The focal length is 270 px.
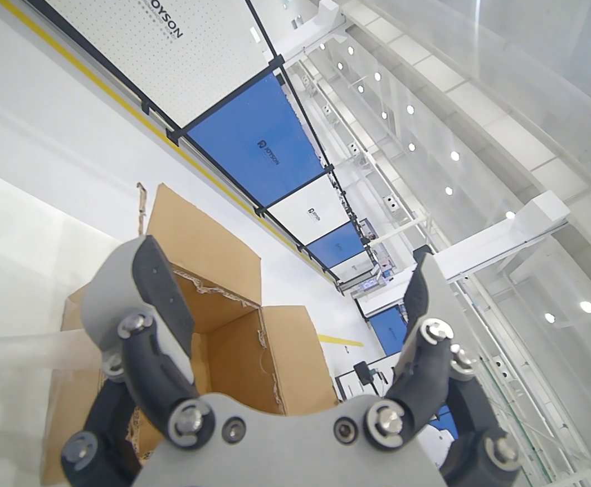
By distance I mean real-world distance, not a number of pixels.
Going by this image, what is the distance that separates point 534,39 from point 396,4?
2815 millimetres

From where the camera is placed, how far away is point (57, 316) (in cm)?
35.7

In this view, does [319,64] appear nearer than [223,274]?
No

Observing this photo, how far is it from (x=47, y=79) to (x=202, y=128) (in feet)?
3.748

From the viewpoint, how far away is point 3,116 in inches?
39.22

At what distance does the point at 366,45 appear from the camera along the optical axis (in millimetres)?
6238

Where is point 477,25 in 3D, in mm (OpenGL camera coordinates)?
(3068, 3686, -4218)

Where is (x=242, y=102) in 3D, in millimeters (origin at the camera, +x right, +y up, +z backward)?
(-461, 1221, -2257)

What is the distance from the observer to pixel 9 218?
35.4cm

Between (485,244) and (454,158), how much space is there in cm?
200.0

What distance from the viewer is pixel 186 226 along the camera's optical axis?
0.437 meters

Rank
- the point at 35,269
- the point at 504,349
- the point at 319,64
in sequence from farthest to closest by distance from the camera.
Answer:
the point at 319,64
the point at 504,349
the point at 35,269

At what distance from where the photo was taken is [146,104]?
2000 millimetres

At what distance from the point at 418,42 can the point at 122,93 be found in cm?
601.0

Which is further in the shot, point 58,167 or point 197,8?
point 197,8

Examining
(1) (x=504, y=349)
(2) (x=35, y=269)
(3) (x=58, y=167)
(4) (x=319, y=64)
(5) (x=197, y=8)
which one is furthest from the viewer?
(4) (x=319, y=64)

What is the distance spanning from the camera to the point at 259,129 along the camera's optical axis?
2523 millimetres

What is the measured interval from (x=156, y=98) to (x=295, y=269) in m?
2.565

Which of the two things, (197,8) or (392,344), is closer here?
(197,8)

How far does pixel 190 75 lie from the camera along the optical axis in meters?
1.955

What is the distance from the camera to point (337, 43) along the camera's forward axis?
22.387ft

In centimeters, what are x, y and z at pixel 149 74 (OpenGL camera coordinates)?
(-106.1, 123.1, -184.6)

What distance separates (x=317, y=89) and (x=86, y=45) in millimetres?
6294
